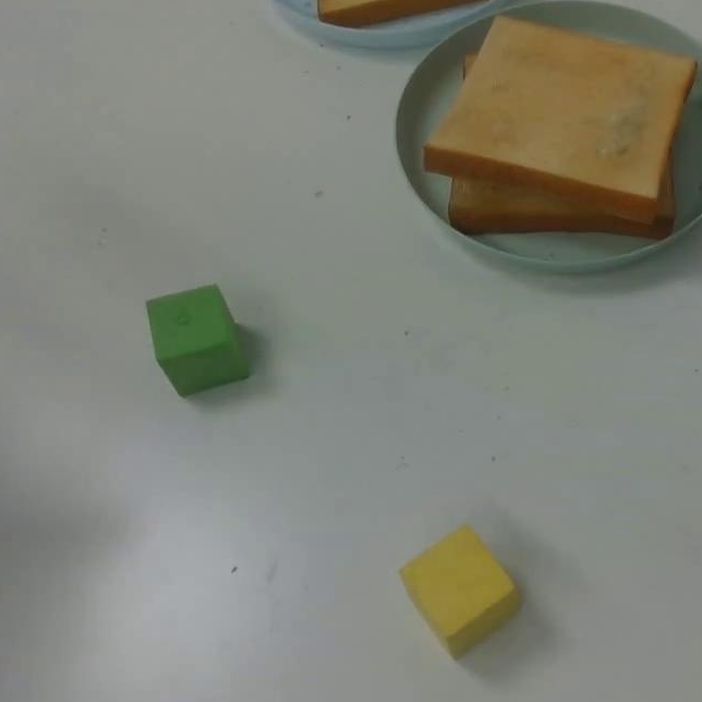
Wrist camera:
- If this photo were printed on thin paper and viewed from the back against a light, which side would the yellow cube seen at (461,590) be on, right or left?
= left
- If the image were flipped top to bottom before planning, on which side, left or right, would the green cube seen at (200,353) appear?
= left
- From the camera's angle, does the green cube seen at (200,353) head right if it's pushed away from the yellow cube seen at (461,590)?
= no
- The plate seen at (558,252) should sit in the middle of the final image. Adding canvas is not allowed, only trimming: which side, right or left?
= left
